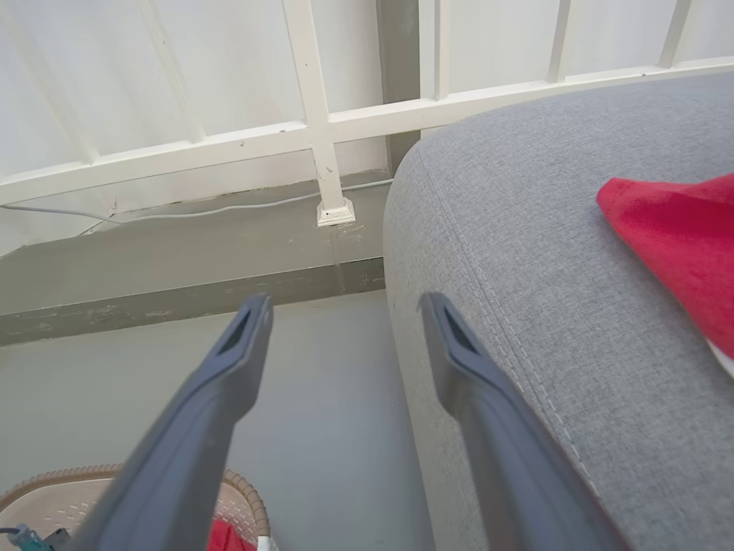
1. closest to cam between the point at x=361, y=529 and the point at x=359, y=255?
the point at x=361, y=529
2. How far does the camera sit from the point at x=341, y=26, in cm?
74.1 centimeters
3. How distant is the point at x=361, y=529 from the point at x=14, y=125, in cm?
100.0 centimeters
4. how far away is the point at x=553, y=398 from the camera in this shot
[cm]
15.6 centimeters
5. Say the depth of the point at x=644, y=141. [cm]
24.2 centimeters
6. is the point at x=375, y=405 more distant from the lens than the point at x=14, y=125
no
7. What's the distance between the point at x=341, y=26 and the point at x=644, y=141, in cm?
68.9 centimeters
